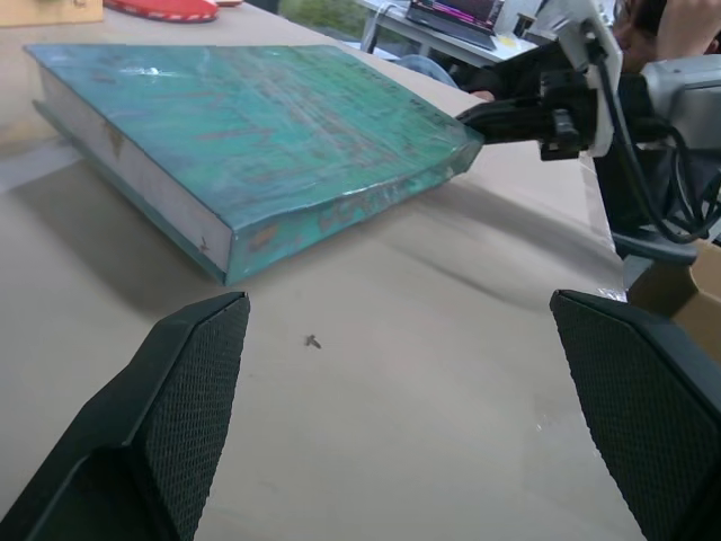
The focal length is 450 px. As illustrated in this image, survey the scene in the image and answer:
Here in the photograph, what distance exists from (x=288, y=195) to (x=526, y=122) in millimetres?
210

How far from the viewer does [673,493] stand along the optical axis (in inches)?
2.50

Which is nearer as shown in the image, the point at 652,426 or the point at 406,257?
the point at 652,426

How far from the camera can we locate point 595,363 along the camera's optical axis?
84 mm

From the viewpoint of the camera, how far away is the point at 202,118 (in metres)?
0.223

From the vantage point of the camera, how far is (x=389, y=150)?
0.885 ft

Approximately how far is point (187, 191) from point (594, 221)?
353 millimetres

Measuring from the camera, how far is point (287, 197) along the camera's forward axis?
0.192 meters

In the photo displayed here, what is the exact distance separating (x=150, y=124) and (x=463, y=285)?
0.184 meters

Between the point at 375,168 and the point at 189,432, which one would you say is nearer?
the point at 189,432

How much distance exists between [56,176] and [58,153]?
0.075 ft

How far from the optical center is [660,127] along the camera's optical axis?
294mm

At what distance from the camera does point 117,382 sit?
6.3 cm

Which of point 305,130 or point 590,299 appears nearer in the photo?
point 590,299

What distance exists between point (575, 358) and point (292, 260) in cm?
15.9

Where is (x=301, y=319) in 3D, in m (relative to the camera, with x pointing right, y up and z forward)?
(-0.027, -0.021, 0.198)

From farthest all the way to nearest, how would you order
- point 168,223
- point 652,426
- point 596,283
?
1. point 596,283
2. point 168,223
3. point 652,426

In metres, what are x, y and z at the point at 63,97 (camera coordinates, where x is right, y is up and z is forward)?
(-0.148, 0.087, 0.217)

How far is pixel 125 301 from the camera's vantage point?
17.6cm

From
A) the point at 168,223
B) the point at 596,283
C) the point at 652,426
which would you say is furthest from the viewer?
the point at 596,283

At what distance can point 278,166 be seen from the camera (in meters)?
0.212

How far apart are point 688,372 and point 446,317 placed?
0.170m

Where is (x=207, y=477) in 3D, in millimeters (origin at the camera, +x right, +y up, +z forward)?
(-26, -35, 75)
